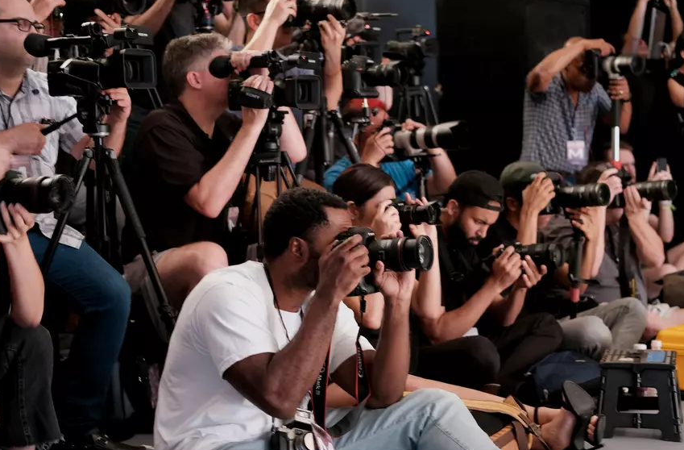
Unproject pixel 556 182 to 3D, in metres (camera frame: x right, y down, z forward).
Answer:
(0.78, -0.15, 4.08)

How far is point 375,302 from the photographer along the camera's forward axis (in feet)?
10.3

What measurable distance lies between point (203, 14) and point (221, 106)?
523 mm

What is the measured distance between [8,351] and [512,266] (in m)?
1.68

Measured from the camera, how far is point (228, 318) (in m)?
2.19

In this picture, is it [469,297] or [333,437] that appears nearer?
[333,437]

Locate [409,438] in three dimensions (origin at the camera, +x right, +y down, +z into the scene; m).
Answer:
(0.15, 0.48, 2.51)

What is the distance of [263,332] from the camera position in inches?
87.4

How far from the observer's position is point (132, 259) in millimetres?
3432

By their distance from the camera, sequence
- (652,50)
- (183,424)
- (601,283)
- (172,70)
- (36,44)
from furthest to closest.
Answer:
(652,50) → (601,283) → (172,70) → (36,44) → (183,424)

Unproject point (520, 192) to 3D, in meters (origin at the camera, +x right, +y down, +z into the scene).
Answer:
(0.65, -0.12, 4.08)

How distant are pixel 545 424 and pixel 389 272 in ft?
3.46

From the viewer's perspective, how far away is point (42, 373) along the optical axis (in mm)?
2534

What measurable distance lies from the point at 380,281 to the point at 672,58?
3473 millimetres

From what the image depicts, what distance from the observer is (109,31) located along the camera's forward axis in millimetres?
3185

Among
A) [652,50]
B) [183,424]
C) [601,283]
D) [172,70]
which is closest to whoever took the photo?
[183,424]

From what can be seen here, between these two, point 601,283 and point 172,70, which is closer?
point 172,70

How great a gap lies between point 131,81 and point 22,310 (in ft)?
2.61

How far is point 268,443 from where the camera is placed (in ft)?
7.44

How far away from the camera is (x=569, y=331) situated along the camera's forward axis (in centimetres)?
409

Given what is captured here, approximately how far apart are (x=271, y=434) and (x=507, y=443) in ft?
2.54

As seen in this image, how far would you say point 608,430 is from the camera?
11.3 ft

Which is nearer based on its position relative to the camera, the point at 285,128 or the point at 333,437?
the point at 333,437
